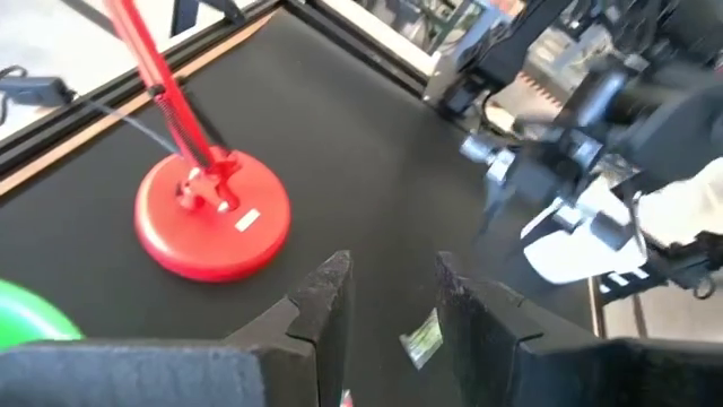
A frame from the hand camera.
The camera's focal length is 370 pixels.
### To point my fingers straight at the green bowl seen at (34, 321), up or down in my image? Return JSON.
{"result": "down"}

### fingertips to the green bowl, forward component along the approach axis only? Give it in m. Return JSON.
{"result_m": 0.046}

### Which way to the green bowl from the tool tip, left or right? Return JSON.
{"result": "left"}

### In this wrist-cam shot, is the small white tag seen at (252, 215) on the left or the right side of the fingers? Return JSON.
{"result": "left"}

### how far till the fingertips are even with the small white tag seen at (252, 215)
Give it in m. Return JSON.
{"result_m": 0.253}

